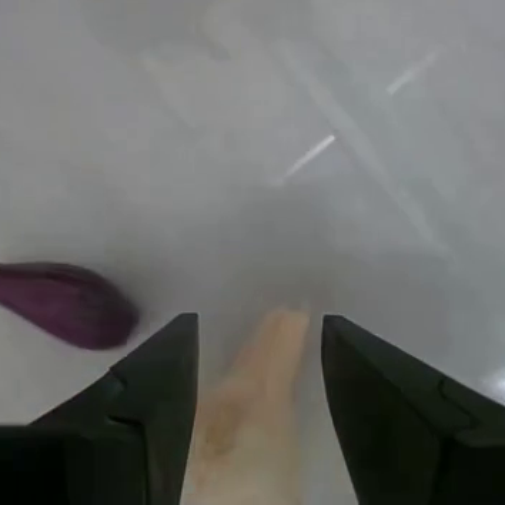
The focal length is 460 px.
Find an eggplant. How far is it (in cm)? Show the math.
Location: (54, 300)
Edges: (37, 326), (69, 266)
Size in the image = √((69 - 37)² + (326 - 266)²) = 68 px
Physical size ≈ 2.2 cm
Distance = focal length · physical size / size in the image = 460 · 2.2 / 68 = 14.9 cm
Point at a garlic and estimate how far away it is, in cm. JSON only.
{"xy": [254, 380], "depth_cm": 15.5}
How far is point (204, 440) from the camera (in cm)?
15.6
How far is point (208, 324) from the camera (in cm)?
16.0
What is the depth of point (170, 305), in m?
0.161
